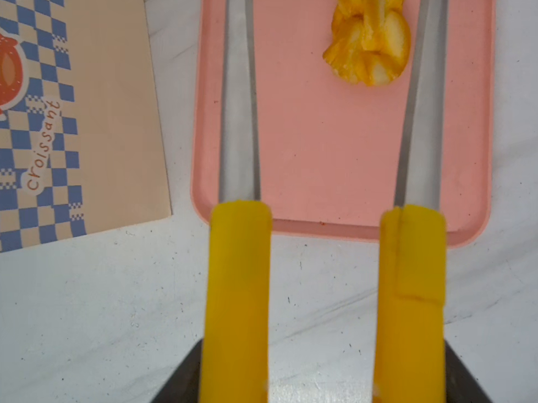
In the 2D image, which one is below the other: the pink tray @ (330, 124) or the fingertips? The fingertips
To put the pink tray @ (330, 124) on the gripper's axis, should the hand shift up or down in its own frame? Down
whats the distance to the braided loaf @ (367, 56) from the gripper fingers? 25.3 cm
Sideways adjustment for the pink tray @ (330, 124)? Right 0.6 cm
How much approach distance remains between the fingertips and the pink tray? 25.2 cm
